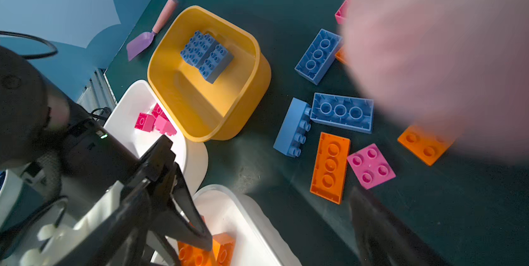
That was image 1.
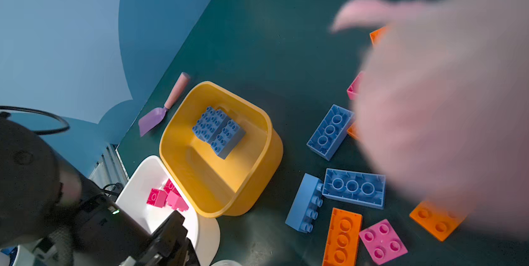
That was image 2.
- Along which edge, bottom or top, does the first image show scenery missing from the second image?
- bottom
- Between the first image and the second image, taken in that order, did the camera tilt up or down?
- up
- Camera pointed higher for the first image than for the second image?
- no
